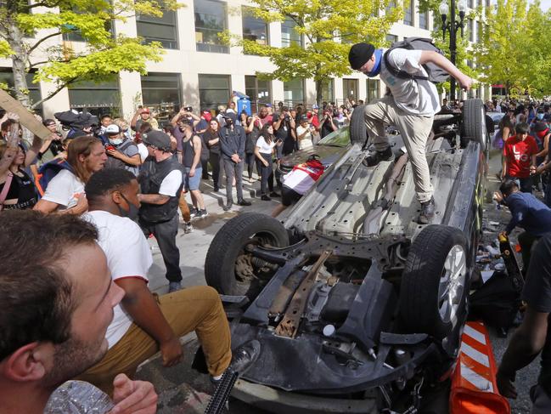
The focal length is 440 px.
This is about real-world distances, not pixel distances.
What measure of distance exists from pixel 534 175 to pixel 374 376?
634 cm

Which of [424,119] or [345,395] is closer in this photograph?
[345,395]

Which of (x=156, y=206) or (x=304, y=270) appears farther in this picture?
(x=156, y=206)

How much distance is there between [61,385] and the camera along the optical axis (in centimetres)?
111

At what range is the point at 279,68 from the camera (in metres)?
16.9

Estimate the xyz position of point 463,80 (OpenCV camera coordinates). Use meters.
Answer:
(1.77, -1.19, 4.13)

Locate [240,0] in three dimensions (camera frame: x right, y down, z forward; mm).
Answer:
(-1729, -10245, 21750)

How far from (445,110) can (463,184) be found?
186 centimetres

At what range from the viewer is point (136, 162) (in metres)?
6.31

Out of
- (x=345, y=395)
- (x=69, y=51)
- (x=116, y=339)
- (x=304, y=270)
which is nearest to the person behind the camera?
(x=116, y=339)

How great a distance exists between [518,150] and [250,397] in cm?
691

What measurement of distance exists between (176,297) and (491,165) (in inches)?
444

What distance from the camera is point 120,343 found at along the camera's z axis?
2.19 meters

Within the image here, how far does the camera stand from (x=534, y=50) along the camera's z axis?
25.8 m

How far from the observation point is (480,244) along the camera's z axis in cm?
591

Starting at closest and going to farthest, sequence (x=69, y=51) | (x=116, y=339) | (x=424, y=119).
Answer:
(x=116, y=339) → (x=424, y=119) → (x=69, y=51)

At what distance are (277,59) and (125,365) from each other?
52.4 feet

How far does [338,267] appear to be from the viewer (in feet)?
12.1

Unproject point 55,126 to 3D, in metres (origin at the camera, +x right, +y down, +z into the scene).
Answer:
(-4.13, -1.51, 8.23)

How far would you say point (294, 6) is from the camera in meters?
15.6

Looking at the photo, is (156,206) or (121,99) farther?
(121,99)

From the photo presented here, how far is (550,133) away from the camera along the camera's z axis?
296 inches

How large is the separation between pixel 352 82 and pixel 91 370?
3041 centimetres
